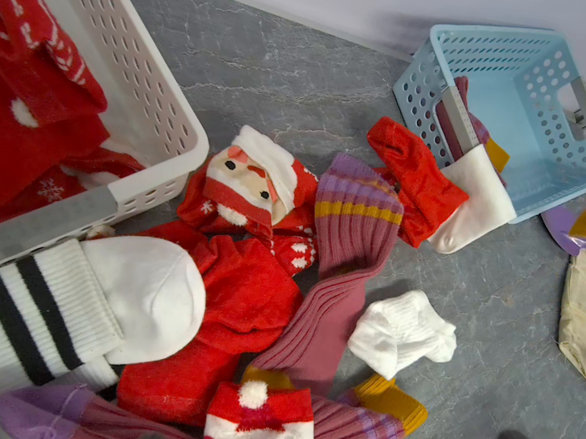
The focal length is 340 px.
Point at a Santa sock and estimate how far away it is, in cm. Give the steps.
Location: (430, 198)
Opposite edges: (367, 135), (440, 224)
Span in pixels = sqrt((440 - 367)^2 + (224 - 135)^2) = 115 px
True span ≈ 11.2 cm
Depth = focal length * true span / span in pixels = 340 * 11.2 / 115 = 33.1 cm
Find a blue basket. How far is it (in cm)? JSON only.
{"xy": [517, 64], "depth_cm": 51.1}
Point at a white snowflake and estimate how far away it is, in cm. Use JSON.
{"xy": [56, 189], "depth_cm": 22.2}
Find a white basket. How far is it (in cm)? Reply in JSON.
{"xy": [150, 119], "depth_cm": 25.9}
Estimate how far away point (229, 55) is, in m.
0.328
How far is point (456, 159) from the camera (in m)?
0.366
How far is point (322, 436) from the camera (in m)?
0.258
